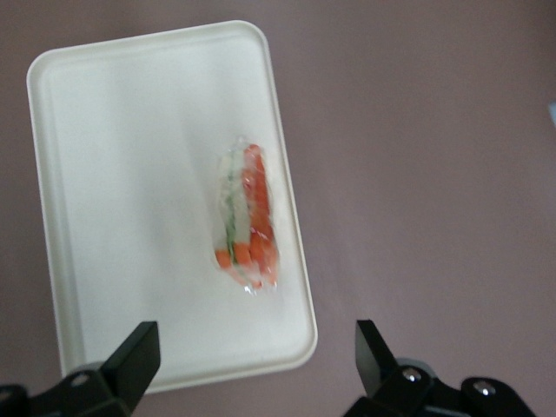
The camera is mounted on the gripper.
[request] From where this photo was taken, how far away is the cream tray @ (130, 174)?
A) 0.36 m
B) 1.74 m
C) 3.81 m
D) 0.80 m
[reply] A
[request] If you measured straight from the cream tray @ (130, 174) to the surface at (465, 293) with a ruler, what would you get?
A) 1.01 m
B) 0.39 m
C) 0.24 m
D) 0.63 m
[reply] B
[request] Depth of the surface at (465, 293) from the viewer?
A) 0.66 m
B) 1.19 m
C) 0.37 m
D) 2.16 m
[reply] C
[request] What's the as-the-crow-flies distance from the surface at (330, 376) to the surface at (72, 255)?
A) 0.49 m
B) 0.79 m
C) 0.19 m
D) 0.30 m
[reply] D
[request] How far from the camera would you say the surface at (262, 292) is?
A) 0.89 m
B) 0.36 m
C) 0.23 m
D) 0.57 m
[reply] B
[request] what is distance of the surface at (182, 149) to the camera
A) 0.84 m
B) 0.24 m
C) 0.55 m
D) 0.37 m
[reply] D
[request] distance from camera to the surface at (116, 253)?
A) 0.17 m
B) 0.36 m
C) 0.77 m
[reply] B
